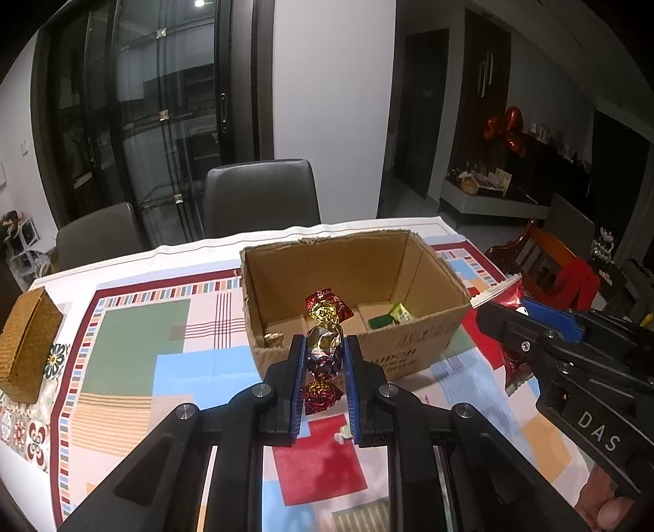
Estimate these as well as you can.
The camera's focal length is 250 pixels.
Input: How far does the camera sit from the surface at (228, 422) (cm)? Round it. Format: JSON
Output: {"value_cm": 6}
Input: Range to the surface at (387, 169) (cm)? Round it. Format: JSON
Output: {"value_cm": 332}
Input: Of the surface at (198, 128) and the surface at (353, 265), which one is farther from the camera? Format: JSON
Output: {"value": "surface at (198, 128)"}
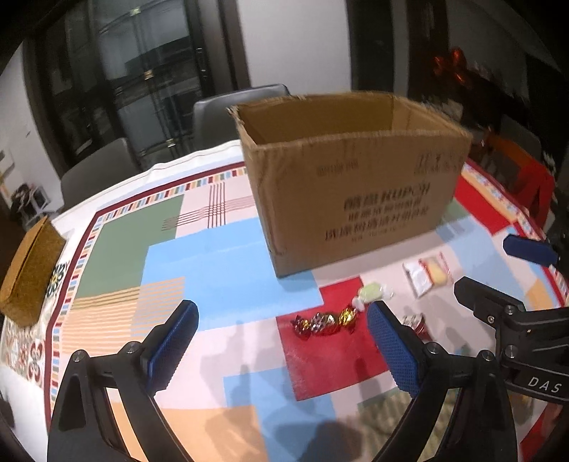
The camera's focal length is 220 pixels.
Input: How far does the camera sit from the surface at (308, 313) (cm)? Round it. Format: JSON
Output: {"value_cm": 20}
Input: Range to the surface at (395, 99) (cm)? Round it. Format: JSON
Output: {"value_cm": 23}
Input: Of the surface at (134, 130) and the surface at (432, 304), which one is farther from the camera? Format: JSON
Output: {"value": "surface at (134, 130)"}
